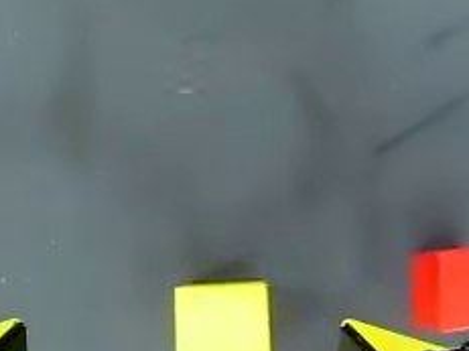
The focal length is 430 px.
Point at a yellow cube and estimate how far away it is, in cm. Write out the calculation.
Position in the image: (222, 317)
Edges: (174, 331), (268, 327)
Size in the image = √((268 − 174)² + (331 − 327)²) = 94 px
Real size ≈ 3.1 cm
Depth = focal length × real size / size in the image = 430 × 3.1 / 94 = 14.2 cm
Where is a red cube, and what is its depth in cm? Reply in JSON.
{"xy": [457, 283], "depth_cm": 12.9}
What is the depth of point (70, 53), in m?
0.195
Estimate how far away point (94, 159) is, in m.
0.182
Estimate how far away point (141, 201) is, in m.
0.176
